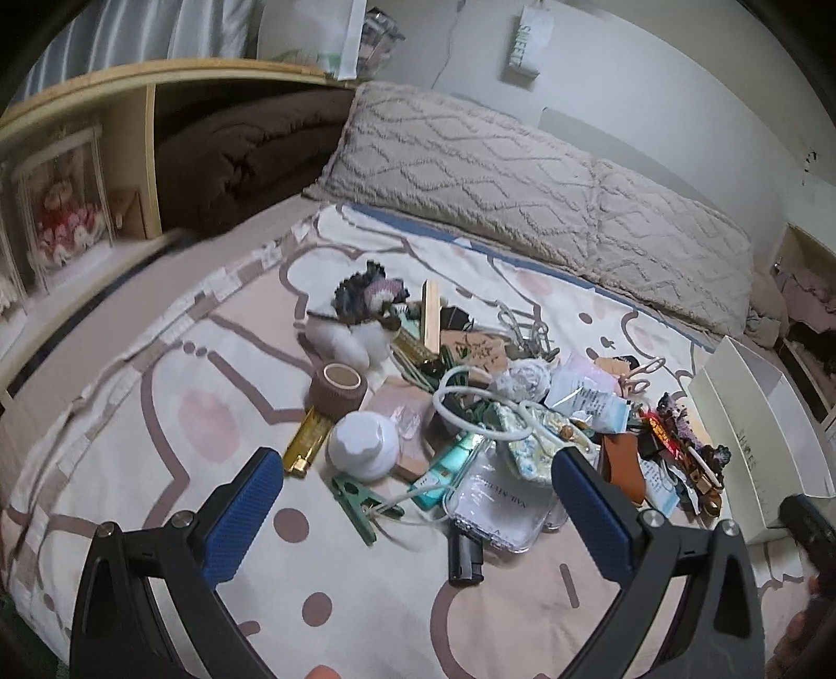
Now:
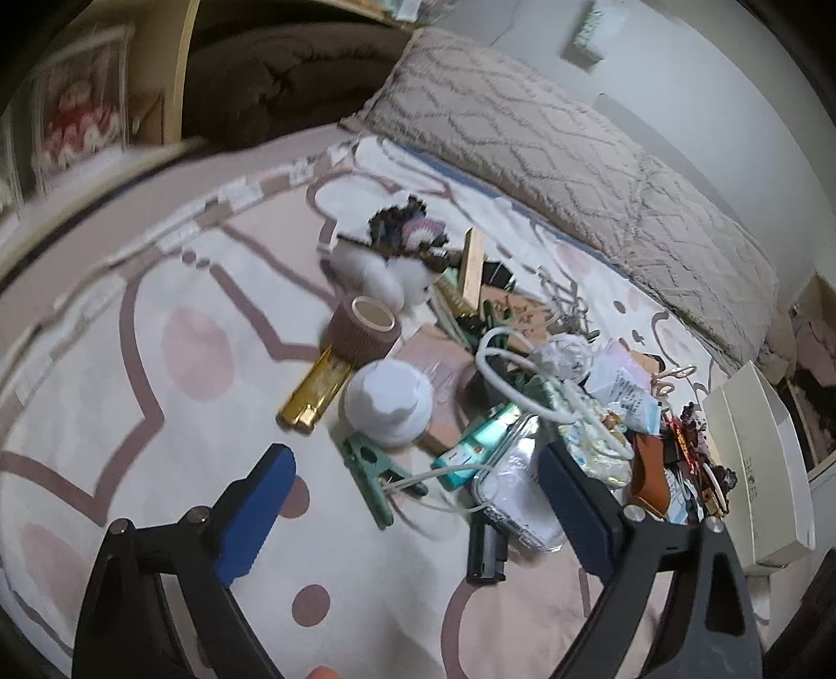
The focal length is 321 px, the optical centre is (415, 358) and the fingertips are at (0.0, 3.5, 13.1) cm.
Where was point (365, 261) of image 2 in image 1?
[332, 331]
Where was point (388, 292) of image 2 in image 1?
[354, 356]
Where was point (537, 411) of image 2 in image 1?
[488, 435]
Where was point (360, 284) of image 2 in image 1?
[331, 352]
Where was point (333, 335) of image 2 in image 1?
[314, 397]
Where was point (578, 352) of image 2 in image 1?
[531, 375]
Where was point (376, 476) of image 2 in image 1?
[359, 504]
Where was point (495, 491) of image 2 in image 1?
[461, 506]
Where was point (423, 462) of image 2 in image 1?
[400, 489]
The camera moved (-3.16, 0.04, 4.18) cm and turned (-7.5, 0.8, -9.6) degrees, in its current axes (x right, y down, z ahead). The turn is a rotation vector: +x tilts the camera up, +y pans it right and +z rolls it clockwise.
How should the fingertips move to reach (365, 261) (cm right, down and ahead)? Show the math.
Same point in image 1: (332, 331)
Lens distortion: small
Without the rotation = (332, 331) rotated by (7.5, -0.8, 9.6) degrees = (335, 274)
Parallax in x = 335 - 365 = -30 px
Pixels from centre = 335 - 415 = -80 px
Depth = (focal length * move right - pixels from centre * move ahead) / parallax = (321 * (-3.16) - (-80) * 4.18) / (-30) = (-1014.36 - (-334.4)) / (-30) = -679.96 / (-30) = 22.7 cm
Right of the camera ≈ -3.6 cm
Down from the camera ≈ -7.2 cm
From the fingertips = (right, down, depth) - fingertips = (-3.6, -7.2, 22.7) - (0.0, 3.5, 13.1) = (-3.6, -10.7, 9.6) cm
Between the fingers? no
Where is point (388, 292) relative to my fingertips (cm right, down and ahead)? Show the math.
Same point in image 1: (354, 356)
Lens distortion: small
Without the rotation = (354, 356) rotated by (7.5, -0.8, 9.6) degrees = (353, 303)
Parallax in x = 353 - 388 = -35 px
Pixels from centre = 353 - 415 = -62 px
Depth = (focal length * move right - pixels from centre * move ahead) / parallax = (321 * (-3.16) - (-62) * 4.18) / (-35) = (-1014.36 - (-259.16)) / (-35) = -755.2 / (-35) = 21.6 cm
Right of the camera = (x - centre x) * depth / focal length = (388 - 415) * 21.6 / 321 = -1.8 cm
Down from the camera = (y - centre y) * depth / focal length = (292 - 358) * 21.6 / 321 = -4.4 cm
From the fingertips = (right, down, depth) - fingertips = (-1.8, -4.4, 21.6) - (0.0, 3.5, 13.1) = (-1.8, -7.9, 8.5) cm
Between the fingers? no
